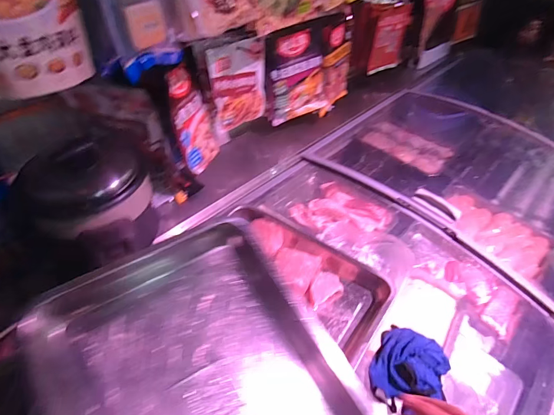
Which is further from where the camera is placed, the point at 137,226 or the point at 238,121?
the point at 238,121

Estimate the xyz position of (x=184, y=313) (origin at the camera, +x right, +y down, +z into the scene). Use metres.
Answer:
(-0.120, 0.136, 0.453)

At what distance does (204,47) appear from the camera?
75.5 centimetres

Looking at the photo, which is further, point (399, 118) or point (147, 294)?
point (399, 118)

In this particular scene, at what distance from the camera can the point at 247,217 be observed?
743mm

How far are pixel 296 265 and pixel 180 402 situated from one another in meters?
0.33

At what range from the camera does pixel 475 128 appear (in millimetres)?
1570

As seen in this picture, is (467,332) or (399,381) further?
(467,332)

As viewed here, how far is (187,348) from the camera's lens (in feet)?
1.43

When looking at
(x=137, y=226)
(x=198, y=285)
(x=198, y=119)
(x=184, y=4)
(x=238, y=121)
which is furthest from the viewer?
(x=238, y=121)

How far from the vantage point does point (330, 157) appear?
138.6cm

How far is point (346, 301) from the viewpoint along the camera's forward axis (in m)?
0.66

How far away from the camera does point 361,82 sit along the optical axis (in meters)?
1.34

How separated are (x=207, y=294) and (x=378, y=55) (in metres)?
1.01

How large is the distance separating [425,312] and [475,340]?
0.20 meters

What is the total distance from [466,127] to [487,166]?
0.711 feet

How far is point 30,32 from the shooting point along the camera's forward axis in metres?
0.45

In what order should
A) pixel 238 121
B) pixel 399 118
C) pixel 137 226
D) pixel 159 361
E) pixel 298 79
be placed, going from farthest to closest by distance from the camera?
pixel 399 118, pixel 298 79, pixel 238 121, pixel 137 226, pixel 159 361

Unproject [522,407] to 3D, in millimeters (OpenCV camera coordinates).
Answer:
(520, 424, 743)

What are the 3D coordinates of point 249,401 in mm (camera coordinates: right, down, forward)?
(-33, 234, 424)

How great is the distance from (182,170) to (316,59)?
0.48 meters

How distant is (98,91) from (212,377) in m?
0.48

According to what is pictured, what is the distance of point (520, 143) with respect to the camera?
1478 millimetres
